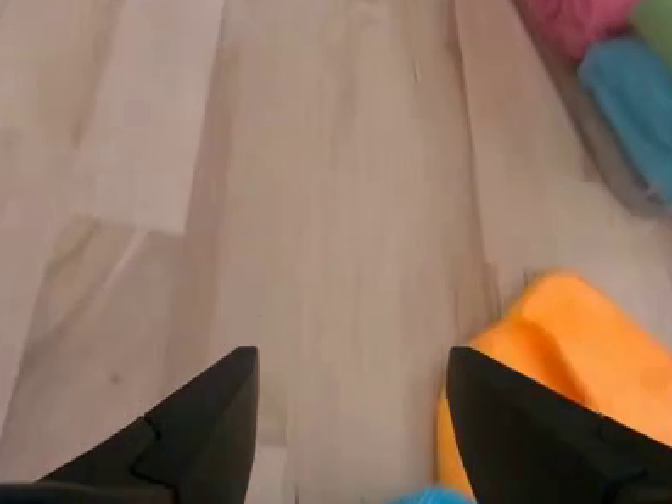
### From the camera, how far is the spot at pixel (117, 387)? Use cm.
18.5 cm

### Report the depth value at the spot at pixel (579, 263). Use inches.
11.2 in

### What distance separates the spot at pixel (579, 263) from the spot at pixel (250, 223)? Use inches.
6.6 in

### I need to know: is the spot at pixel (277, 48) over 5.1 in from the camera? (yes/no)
yes

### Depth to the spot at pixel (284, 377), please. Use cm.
20.6 cm

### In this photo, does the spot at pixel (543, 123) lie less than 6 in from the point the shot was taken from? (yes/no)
no

